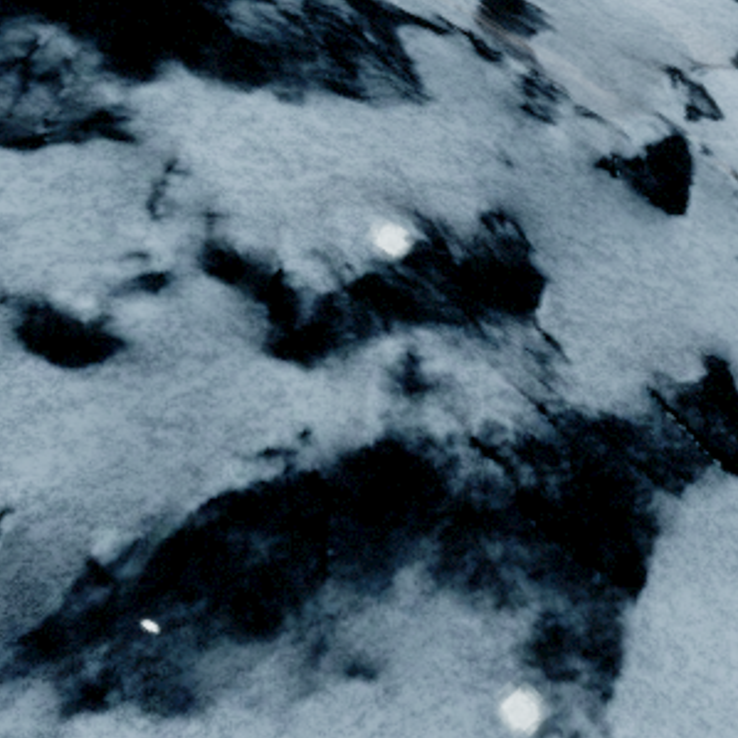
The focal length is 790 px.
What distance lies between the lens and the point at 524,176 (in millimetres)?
3366

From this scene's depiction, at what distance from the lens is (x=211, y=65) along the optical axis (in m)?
2.94

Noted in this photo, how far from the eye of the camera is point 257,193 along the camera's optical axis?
270 centimetres

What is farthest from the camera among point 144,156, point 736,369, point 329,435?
point 736,369

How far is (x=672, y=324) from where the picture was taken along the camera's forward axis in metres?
3.23

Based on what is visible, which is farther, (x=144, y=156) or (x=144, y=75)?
(x=144, y=75)

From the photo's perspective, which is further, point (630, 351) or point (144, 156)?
point (630, 351)

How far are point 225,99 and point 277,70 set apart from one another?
0.29 meters

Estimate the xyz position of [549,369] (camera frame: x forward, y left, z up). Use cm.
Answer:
(278, -65, -1)

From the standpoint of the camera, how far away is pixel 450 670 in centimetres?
208

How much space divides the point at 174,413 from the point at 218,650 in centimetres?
64

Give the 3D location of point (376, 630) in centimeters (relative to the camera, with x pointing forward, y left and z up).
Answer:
(208, -3, -71)

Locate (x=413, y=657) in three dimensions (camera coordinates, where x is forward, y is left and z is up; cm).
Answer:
(207, -13, -78)

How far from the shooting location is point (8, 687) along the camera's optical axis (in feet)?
5.82

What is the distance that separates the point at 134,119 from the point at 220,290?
2.32 ft

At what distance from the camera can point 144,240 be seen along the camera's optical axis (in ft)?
8.07

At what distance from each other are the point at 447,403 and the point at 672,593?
39.3 inches

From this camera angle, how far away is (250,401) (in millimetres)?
2274

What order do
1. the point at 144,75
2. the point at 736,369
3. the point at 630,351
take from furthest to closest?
the point at 736,369 → the point at 630,351 → the point at 144,75

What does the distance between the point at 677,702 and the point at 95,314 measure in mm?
2063

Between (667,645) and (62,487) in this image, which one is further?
(667,645)

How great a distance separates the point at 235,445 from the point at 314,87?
1.56 meters

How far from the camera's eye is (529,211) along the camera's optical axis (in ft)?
10.6
